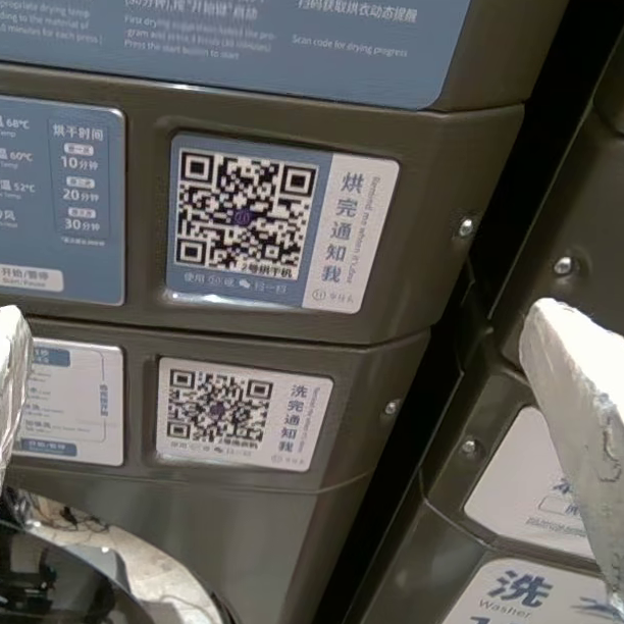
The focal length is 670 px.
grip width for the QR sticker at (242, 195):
6.2 cm
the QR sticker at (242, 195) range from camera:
30.1 cm
